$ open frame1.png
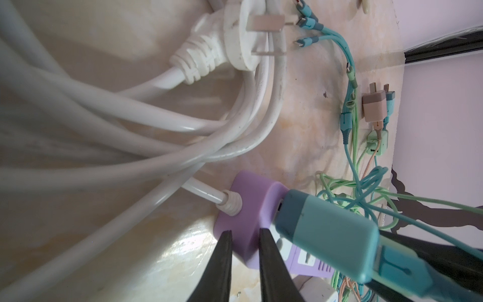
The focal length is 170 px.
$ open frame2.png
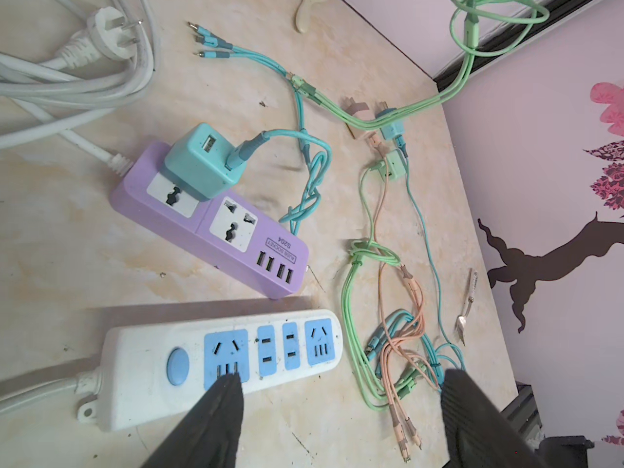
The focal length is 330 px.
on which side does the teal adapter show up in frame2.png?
Left
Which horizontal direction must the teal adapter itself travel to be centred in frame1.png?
Left
